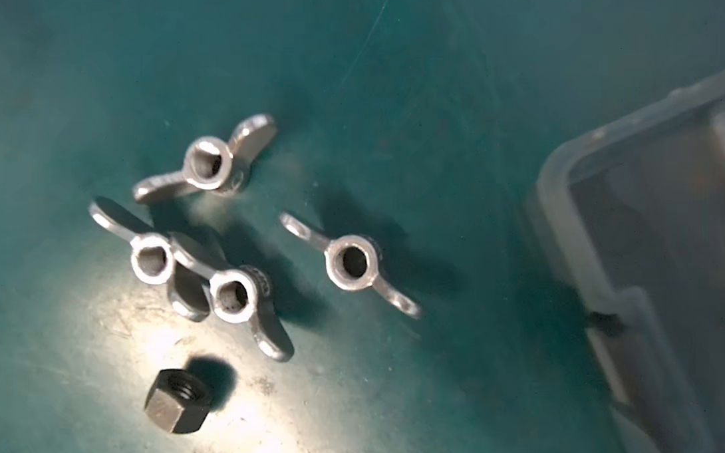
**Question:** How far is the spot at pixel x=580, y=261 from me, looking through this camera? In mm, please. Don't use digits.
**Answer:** one hundred fifty-four millimetres

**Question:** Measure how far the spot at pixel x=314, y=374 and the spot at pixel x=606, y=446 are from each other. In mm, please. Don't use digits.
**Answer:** one hundred two millimetres

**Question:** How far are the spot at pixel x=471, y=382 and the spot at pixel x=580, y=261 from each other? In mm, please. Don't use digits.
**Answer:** fifty-three millimetres

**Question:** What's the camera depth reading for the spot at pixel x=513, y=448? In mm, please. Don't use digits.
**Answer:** one hundred fifty-two millimetres

